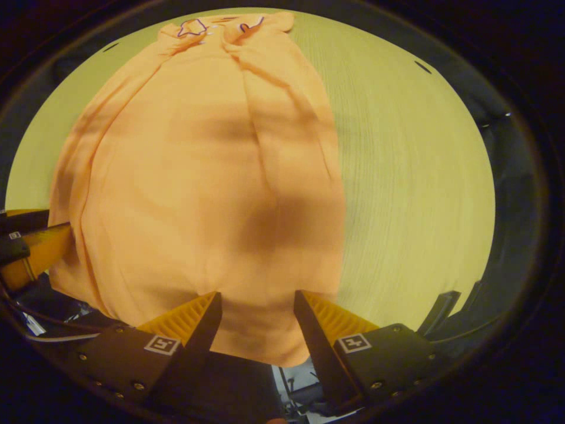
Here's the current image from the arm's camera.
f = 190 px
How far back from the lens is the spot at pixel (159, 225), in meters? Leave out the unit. 0.115
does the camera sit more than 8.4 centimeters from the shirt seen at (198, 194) yes
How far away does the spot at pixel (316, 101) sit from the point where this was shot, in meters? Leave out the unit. 0.139
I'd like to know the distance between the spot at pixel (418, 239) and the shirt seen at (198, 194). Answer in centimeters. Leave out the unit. 19.5
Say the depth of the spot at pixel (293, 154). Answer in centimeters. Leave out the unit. 13.1
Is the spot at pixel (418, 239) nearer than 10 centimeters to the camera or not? no
